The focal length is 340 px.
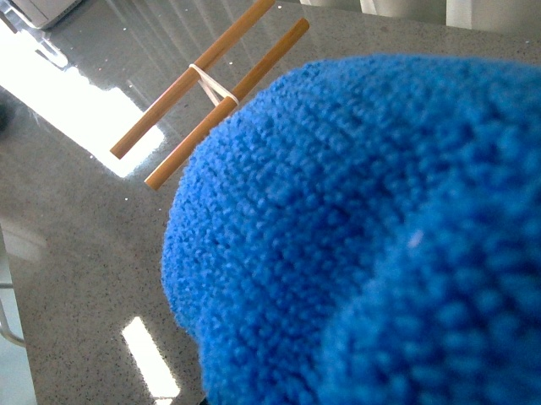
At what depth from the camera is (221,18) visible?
70.9 centimetres

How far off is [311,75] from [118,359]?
38.4 cm

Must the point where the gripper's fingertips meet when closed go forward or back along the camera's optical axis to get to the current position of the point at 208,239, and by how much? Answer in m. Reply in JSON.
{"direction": "back", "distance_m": 0.026}

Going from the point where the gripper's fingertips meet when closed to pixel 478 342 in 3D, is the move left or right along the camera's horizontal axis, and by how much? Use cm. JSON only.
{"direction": "right", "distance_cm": 2.0}

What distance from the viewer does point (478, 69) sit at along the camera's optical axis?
0.206 feet

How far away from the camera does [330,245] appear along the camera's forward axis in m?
0.062

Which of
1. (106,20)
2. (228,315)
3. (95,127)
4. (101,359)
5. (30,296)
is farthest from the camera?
(106,20)

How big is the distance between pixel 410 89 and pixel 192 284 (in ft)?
0.201

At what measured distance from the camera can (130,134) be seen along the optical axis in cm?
32.8

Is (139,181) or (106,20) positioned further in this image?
(106,20)

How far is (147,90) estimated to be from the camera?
67.0 cm

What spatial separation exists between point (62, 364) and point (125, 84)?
1.878 feet

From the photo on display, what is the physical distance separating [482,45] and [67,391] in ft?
2.017

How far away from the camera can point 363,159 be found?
2.42 inches

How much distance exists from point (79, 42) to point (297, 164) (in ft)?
4.134

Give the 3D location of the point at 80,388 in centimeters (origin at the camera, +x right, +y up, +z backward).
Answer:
(-20.6, -19.8, -36.2)

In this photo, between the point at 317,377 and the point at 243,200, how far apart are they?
3.6cm

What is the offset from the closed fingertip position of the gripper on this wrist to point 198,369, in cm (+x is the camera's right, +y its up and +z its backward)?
(-7.7, -13.4, -21.9)

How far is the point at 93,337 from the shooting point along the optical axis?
1.285 ft

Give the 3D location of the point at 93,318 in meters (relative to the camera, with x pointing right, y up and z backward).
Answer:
(-0.217, -0.137, -0.409)

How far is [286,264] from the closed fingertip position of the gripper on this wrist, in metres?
0.038

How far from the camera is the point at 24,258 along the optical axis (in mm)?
541

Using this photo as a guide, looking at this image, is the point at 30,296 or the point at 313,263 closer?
the point at 313,263

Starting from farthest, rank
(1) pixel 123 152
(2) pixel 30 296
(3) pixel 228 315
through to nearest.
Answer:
(2) pixel 30 296
(1) pixel 123 152
(3) pixel 228 315

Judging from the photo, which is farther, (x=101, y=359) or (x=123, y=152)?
(x=101, y=359)

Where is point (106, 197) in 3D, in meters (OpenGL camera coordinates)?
(-0.262, 0.014, -0.533)

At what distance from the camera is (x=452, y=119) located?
0.182ft
